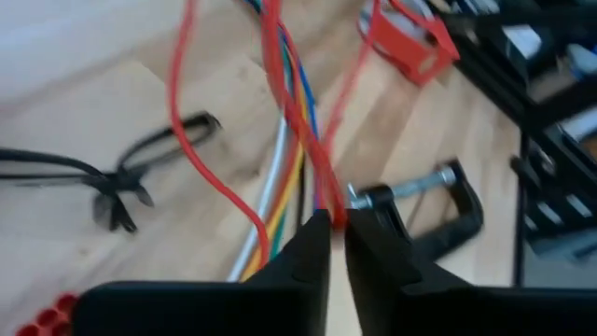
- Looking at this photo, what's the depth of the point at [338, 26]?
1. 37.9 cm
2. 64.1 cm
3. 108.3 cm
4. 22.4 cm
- 1. 37.9 cm
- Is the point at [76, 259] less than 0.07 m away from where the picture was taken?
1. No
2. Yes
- 1. No
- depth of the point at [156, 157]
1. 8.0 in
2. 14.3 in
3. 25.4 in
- 1. 8.0 in
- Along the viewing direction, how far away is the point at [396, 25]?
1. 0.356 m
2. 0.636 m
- 1. 0.356 m
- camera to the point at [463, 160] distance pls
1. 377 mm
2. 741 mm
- 1. 377 mm
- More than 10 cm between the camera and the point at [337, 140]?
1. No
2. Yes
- 2. Yes
